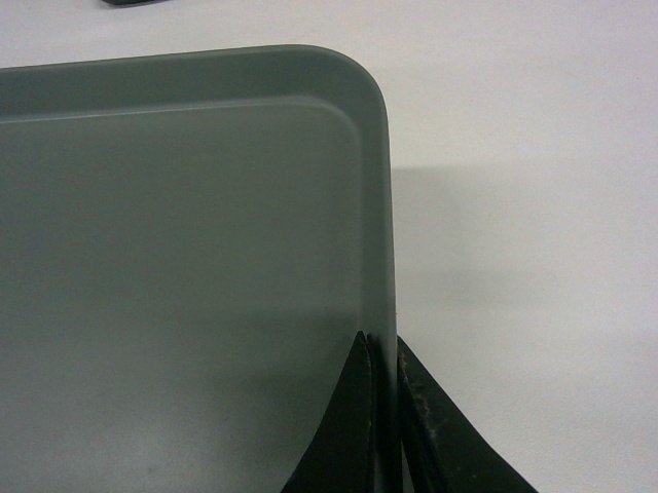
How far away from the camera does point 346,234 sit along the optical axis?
4.84 inches

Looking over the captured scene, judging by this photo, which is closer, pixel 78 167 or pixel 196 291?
pixel 196 291

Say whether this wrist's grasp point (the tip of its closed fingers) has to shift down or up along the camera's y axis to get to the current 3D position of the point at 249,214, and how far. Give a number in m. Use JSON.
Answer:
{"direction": "up", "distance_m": 0.035}

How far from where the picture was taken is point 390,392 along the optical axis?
85 millimetres

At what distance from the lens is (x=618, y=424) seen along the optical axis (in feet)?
0.490

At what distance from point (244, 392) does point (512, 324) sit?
0.396ft

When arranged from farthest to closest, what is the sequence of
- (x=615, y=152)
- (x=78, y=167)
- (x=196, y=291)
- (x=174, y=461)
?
(x=615, y=152) → (x=78, y=167) → (x=196, y=291) → (x=174, y=461)

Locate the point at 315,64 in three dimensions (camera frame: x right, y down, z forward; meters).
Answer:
(-0.007, -0.061, 0.133)

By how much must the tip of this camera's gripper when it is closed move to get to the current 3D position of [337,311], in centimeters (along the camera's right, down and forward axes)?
(-0.9, -0.7, 1.0)

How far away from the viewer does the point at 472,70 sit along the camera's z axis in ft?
0.860

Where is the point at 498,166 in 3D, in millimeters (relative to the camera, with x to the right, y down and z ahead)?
(87, -47, 219)

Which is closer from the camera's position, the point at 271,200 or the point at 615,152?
the point at 271,200

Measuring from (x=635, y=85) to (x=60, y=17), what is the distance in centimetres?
45.4

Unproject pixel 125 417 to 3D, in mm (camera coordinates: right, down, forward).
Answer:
(-52, 41, 101)

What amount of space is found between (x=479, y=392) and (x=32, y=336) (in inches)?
5.97

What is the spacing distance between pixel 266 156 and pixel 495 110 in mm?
165

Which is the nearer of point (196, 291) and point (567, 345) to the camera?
point (196, 291)

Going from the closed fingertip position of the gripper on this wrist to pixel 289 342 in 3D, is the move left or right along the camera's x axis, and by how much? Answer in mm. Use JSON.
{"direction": "left", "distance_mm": 21}

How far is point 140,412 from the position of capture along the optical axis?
0.334 ft

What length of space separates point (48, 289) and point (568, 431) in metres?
0.181

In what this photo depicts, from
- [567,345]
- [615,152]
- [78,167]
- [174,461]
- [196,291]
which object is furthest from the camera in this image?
[615,152]

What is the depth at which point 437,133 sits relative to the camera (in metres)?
0.237

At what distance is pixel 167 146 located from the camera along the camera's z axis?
0.142 m

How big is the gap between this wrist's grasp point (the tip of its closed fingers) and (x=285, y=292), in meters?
0.030

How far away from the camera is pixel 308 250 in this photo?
0.121 metres

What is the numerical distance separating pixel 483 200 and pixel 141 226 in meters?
0.159

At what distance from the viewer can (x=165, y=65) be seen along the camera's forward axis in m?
0.136
